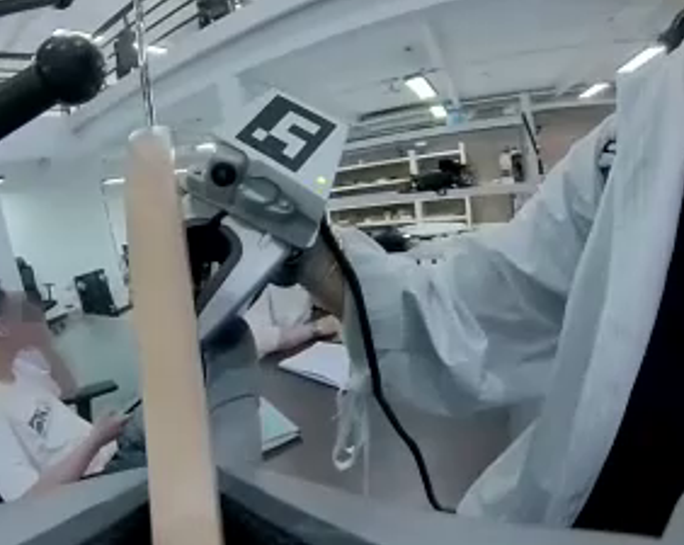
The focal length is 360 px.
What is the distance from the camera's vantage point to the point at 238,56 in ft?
9.148

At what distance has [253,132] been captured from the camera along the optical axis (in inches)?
9.81

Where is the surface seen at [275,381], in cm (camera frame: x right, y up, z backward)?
(-19.6, -34.6, -112.9)

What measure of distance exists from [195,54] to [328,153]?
131.23 inches

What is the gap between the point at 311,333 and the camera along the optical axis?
4.759 feet

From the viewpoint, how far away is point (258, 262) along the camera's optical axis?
24.0cm

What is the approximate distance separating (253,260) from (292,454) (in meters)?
0.699

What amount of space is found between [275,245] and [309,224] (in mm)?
28

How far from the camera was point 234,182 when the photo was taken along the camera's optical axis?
9.43 inches

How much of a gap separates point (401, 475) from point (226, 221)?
2.257ft

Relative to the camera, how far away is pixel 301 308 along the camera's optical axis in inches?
61.30

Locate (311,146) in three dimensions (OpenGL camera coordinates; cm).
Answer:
(-1.8, 9.0, -26.0)

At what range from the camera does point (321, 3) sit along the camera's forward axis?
8.179ft

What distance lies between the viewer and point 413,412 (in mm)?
941

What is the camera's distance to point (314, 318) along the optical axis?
1.553m

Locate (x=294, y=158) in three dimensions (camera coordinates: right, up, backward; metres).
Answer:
(-0.030, 0.079, -0.251)
